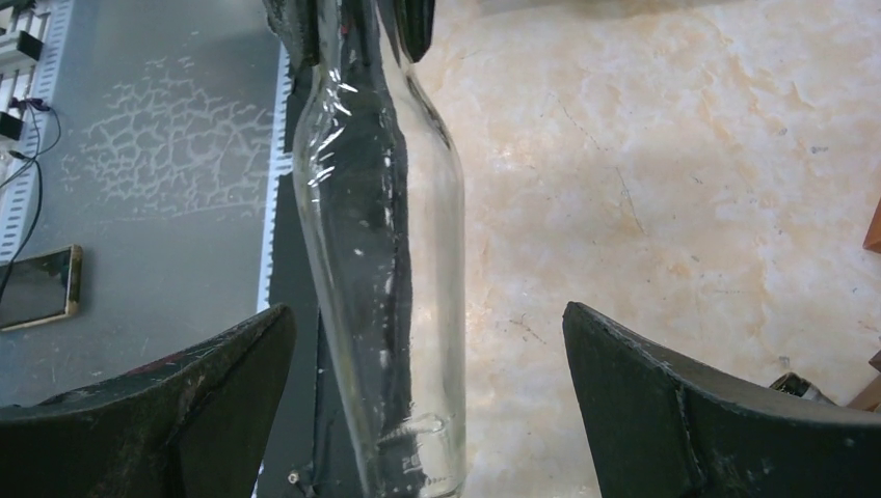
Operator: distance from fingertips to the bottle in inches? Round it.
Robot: Approx. 2 inches
